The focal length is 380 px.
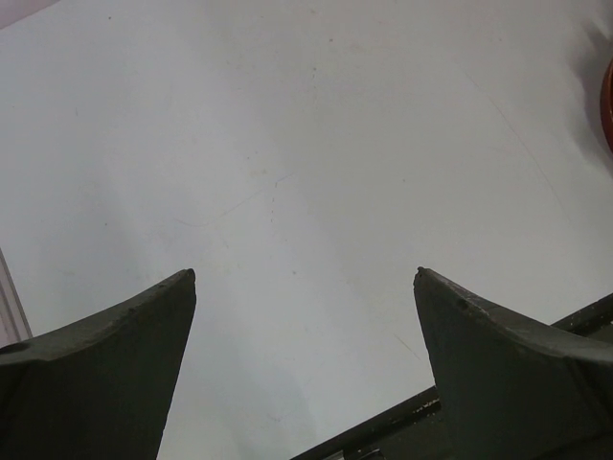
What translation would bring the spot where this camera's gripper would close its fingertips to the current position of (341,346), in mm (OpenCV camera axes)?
(40, 120, 305)

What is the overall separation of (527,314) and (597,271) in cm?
10.1

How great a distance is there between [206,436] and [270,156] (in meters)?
0.356

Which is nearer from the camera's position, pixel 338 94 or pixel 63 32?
pixel 338 94

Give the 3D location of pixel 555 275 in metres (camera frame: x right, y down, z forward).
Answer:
(0.299, 0.052, 0.452)

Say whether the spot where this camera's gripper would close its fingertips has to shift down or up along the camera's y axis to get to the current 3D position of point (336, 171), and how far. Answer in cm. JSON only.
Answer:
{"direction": "up", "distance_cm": 9.8}

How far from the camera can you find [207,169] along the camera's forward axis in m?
0.494

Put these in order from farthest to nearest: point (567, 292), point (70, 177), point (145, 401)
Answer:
point (70, 177), point (567, 292), point (145, 401)

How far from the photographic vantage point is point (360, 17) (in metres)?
0.511

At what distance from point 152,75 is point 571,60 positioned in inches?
22.16

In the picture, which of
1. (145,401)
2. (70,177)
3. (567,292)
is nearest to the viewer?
(145,401)

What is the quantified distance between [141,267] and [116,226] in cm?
6.6

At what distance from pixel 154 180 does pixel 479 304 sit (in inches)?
18.73

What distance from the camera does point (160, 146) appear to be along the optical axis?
502 millimetres

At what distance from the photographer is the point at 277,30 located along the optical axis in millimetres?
515

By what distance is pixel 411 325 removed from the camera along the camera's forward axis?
0.453 m

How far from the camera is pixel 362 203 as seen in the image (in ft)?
1.562

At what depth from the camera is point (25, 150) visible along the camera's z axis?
0.513 metres

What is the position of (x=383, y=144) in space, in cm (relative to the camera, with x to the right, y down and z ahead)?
(9.6, -11.5, 48.5)

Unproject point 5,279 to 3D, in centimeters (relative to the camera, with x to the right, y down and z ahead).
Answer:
(-40.7, 6.2, 49.5)

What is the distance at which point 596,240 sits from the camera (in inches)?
17.90

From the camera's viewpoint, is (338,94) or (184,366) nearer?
(184,366)

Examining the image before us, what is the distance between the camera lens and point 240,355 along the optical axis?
459mm

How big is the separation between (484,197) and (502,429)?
17.07 inches

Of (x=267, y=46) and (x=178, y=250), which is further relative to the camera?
(x=267, y=46)

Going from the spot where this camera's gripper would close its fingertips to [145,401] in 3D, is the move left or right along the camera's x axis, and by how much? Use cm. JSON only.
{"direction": "left", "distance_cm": 4.4}

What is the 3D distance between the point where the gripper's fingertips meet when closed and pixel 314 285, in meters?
0.320
